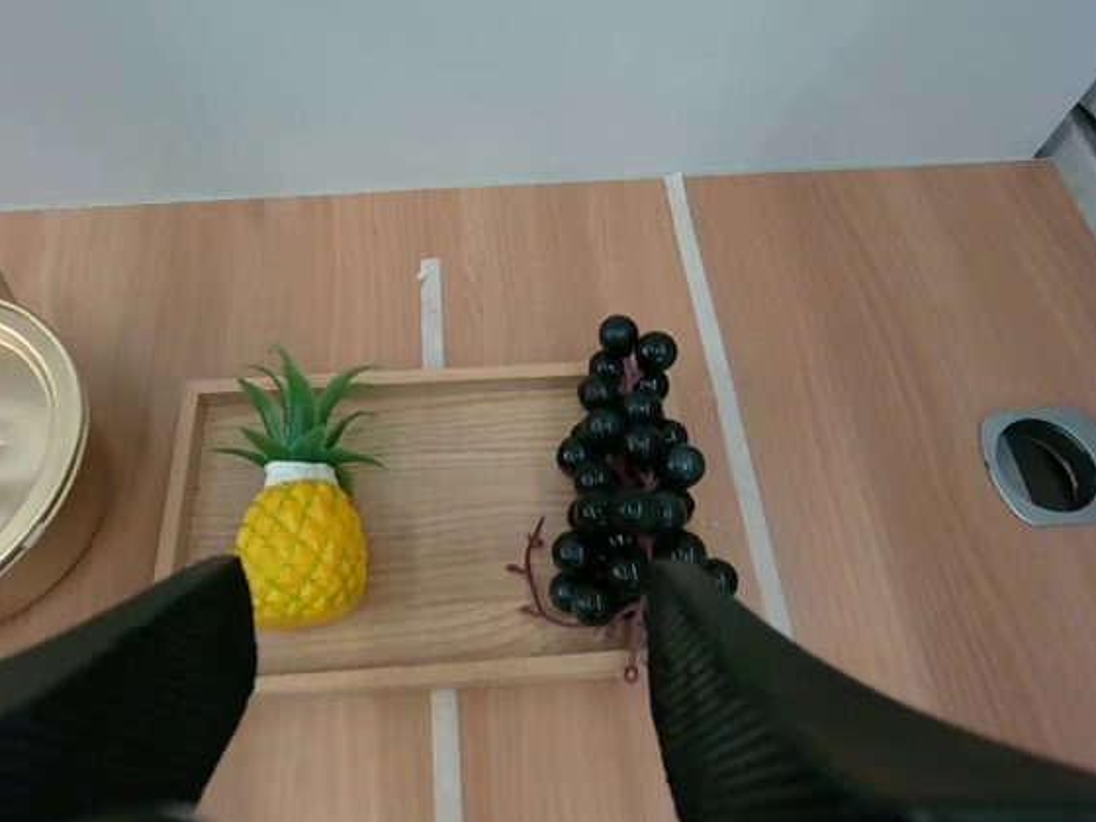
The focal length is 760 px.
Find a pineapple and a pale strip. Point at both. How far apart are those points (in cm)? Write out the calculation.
Pineapple: at (302, 543), depth: about 31.9 cm
Pale strip: at (693, 267), depth: about 47.2 cm
Difference in the image plane: about 24.1 cm
Depth difference = 47.2 - 31.9 = 15.3 cm
Straight-line distance = sqrt(difference in the image plane^2 + depth difference^2) = sqrt(24.1^2 + 15.3^2) = 28.5 cm
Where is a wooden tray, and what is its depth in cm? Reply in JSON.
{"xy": [466, 439], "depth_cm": 40.5}
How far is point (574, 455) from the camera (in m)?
0.369
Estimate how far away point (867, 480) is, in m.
0.408
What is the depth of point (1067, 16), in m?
0.425
